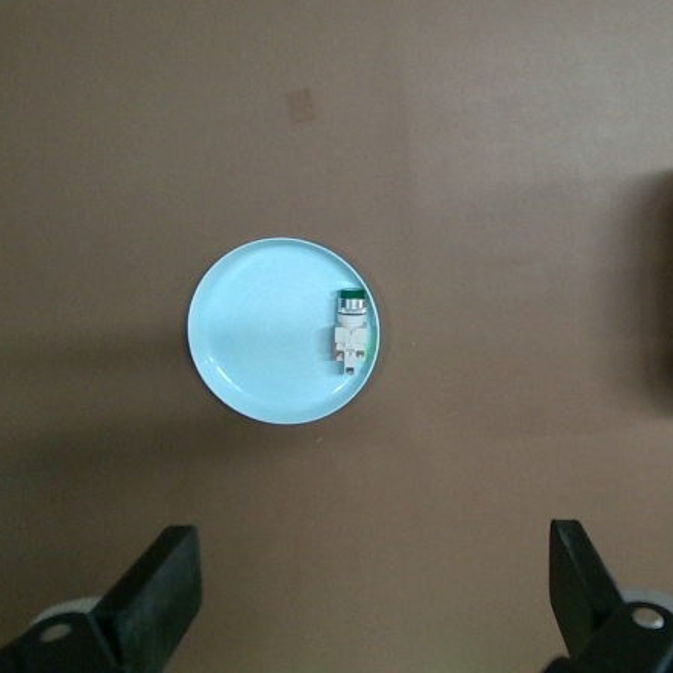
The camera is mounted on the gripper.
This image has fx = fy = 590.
Sideways move to line up with the blue plate @ column 262, row 312, please.

left by 14.1cm

Work out how far the blue plate @ column 262, row 312 is from the camera's viewpoint.

around 58.7cm

wrist camera vertical offset from the gripper's centerline to the blue plate @ column 262, row 312

up by 2.5cm

